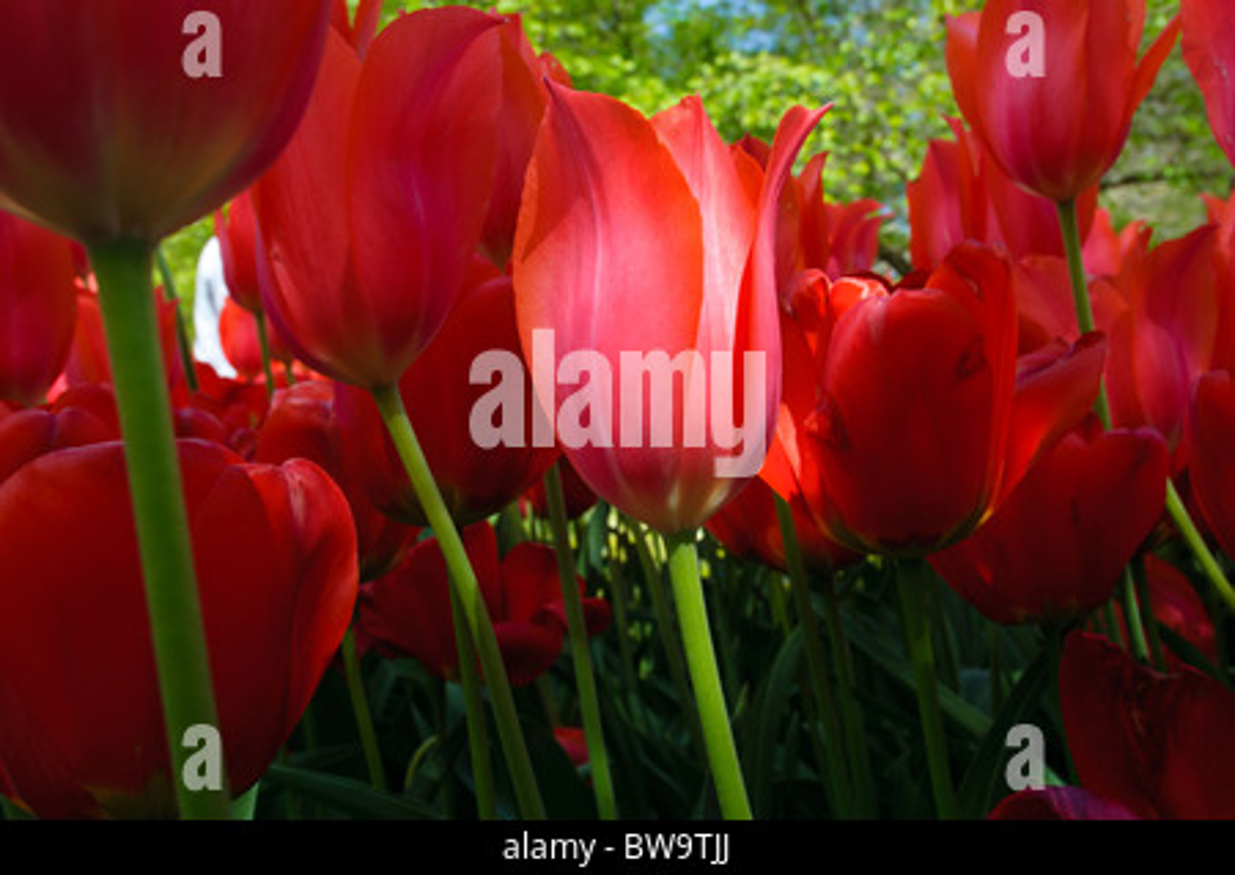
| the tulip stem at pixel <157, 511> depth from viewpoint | 11 in |
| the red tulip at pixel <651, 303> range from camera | 14 in |
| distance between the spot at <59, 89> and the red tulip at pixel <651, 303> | 5 in |
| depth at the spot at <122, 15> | 11 in |
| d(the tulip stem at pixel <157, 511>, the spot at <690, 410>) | 4 in |
